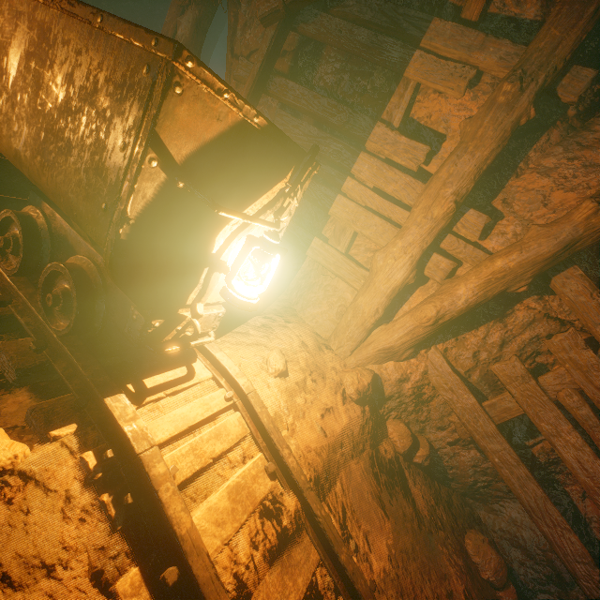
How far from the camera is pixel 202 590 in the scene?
1.09 meters

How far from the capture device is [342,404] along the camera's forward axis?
2.69 m

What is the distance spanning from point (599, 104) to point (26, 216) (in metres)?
4.63

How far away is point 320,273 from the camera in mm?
3619

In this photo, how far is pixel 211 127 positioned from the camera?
107cm

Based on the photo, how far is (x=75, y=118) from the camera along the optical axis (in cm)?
110

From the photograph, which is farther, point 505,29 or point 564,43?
point 505,29

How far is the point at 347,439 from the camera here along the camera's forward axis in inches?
97.7

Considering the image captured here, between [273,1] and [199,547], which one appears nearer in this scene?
[199,547]

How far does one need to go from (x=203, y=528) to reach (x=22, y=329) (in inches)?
54.6

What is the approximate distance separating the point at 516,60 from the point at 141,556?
417 cm

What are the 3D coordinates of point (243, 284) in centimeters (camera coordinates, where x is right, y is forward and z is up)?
(-32, 168, 9)

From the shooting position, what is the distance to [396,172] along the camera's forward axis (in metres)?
3.09

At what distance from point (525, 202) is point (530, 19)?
5.41 ft

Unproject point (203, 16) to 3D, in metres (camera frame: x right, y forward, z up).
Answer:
(-1.33, 4.14, 3.91)

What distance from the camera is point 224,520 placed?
1.39 meters

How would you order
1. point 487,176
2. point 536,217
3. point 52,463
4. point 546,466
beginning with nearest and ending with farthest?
point 52,463 → point 536,217 → point 487,176 → point 546,466

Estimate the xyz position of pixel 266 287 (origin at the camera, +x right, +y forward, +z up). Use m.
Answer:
(-0.19, 1.74, 0.07)

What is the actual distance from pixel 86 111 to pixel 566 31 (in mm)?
3294

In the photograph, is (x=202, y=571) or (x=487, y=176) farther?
(x=487, y=176)

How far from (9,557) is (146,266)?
990mm

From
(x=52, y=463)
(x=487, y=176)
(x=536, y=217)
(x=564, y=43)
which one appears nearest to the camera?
(x=52, y=463)

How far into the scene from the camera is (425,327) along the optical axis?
2820 mm
